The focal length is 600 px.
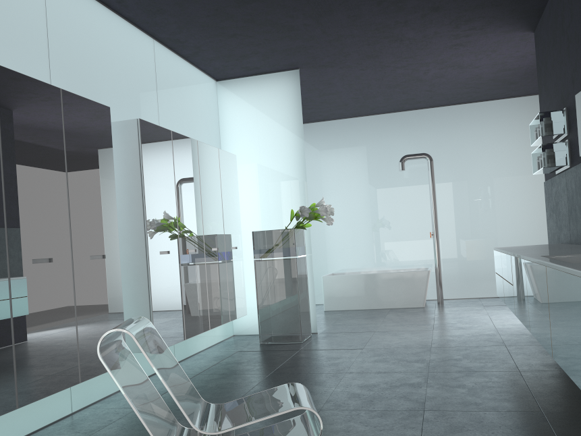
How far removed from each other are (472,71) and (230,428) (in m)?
7.74

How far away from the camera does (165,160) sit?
6126 mm

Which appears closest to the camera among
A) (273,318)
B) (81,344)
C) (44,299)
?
(44,299)

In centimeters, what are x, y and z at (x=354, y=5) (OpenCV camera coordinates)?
(68, -227, 650)

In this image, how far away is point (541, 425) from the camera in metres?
3.87

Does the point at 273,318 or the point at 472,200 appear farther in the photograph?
the point at 472,200

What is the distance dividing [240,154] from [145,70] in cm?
237

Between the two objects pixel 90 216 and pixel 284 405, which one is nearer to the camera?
pixel 284 405

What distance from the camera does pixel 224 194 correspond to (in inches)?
304

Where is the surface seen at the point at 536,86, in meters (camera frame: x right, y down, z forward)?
(4.35, -2.33, 10.78)

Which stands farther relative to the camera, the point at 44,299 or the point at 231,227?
the point at 231,227

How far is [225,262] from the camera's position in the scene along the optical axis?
24.7ft

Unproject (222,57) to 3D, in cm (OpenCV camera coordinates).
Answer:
(-89, -210, 790)

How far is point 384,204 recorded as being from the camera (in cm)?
1208

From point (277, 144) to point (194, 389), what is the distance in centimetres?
521

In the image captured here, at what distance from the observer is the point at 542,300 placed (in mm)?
3697

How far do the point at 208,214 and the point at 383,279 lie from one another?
4.72 metres

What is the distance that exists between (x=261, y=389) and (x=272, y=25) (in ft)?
13.2

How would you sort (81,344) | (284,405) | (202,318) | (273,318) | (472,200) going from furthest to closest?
1. (472,200)
2. (273,318)
3. (202,318)
4. (81,344)
5. (284,405)

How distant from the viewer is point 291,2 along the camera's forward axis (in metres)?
6.28

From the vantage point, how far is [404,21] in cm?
711

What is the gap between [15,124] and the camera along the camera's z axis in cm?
396

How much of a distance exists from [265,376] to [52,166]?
290 centimetres
